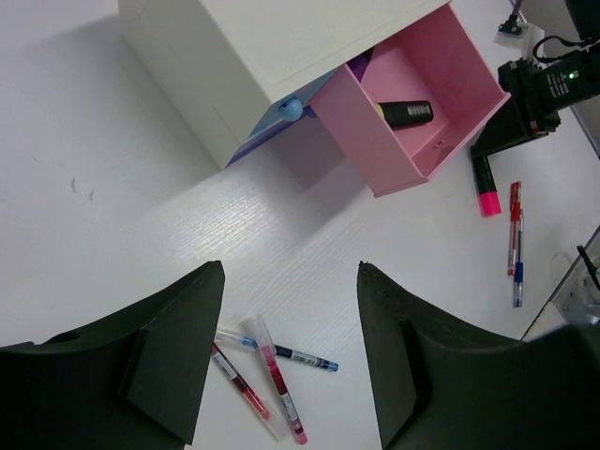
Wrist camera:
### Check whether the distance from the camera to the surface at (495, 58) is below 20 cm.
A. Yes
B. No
B. No

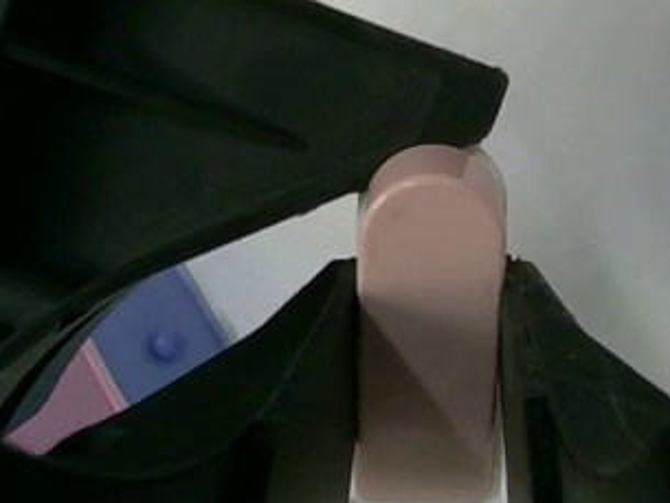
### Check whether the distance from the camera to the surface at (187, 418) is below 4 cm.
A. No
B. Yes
A. No

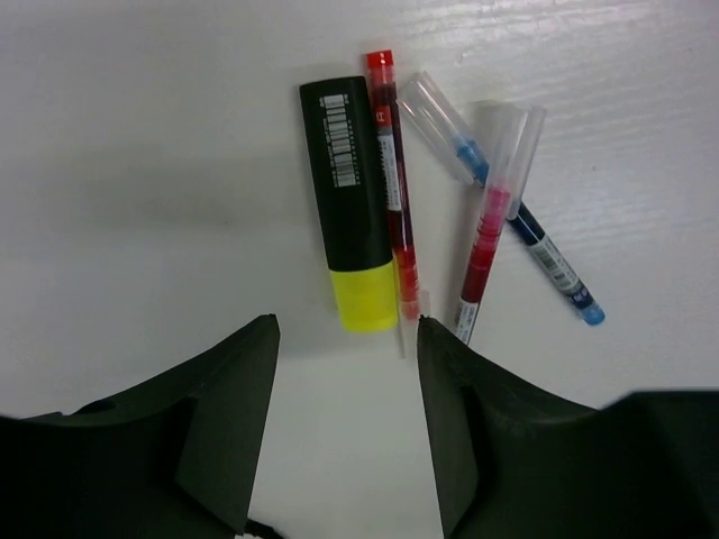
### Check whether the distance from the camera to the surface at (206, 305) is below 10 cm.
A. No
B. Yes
A. No

